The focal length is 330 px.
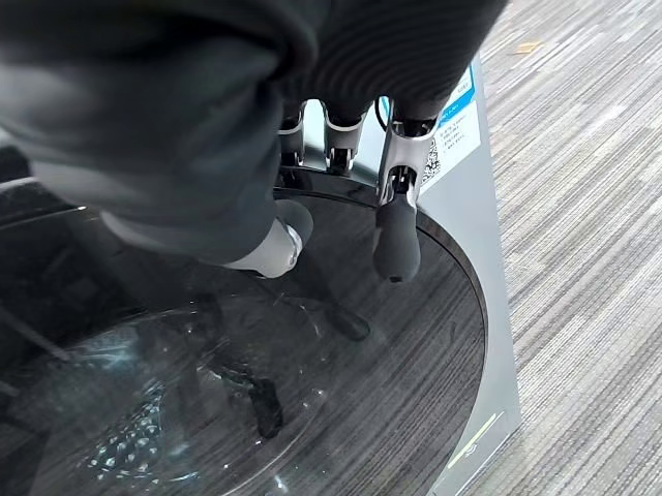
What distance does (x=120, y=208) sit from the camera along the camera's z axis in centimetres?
6.4

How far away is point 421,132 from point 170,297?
134 mm

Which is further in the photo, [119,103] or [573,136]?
[573,136]

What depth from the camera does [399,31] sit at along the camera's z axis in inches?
2.33

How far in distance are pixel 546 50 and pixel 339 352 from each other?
168.3 cm

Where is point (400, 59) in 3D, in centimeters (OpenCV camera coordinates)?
(1.8, -4.2, 6.6)

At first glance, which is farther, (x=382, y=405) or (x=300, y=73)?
(x=382, y=405)

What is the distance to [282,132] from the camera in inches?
5.14

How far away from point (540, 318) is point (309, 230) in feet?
2.190

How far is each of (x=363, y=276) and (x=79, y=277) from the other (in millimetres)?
142

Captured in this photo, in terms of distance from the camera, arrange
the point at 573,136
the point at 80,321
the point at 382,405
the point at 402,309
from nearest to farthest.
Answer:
the point at 80,321 < the point at 402,309 < the point at 382,405 < the point at 573,136

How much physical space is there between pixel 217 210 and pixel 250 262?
3.3 centimetres

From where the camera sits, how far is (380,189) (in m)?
0.125

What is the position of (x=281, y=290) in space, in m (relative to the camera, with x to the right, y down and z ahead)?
(-0.018, 0.015, 0.183)

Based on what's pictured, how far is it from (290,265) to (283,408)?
0.529 feet

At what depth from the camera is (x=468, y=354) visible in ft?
0.913

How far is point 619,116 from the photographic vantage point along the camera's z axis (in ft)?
2.929

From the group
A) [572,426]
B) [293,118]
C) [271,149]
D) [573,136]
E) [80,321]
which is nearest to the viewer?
[271,149]

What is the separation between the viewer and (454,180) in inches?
9.21

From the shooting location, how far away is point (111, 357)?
0.165m

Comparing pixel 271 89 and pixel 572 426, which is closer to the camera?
pixel 271 89

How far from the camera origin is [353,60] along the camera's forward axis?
0.066m

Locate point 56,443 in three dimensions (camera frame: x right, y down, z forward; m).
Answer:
(-0.131, 0.092, 0.165)
